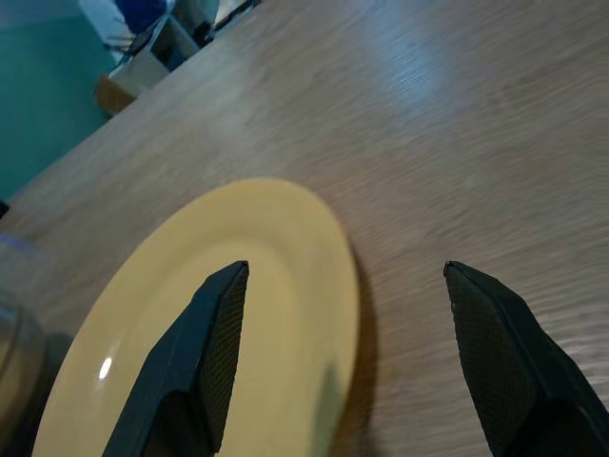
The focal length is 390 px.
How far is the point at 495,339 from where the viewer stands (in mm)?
79

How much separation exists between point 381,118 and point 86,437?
0.249 meters

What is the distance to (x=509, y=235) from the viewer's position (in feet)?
0.488

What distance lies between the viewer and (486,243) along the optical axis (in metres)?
0.153

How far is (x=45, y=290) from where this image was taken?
0.382 meters

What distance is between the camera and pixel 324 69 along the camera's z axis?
31.8 centimetres

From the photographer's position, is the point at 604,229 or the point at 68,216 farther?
the point at 68,216

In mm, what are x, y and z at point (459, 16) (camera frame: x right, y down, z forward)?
(99, -133, 244)

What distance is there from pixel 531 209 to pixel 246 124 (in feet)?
0.841

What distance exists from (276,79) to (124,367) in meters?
0.276

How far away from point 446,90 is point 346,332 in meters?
0.151

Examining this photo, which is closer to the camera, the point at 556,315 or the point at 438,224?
the point at 556,315

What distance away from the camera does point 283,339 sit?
17.2 cm

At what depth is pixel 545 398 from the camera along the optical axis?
0.213ft

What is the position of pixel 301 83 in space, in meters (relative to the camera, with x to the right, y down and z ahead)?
(-0.003, -0.121, 0.330)

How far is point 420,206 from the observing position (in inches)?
7.19

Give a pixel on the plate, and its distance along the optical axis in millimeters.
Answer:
(265, 229), 216 millimeters

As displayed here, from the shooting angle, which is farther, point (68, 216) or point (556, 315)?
point (68, 216)
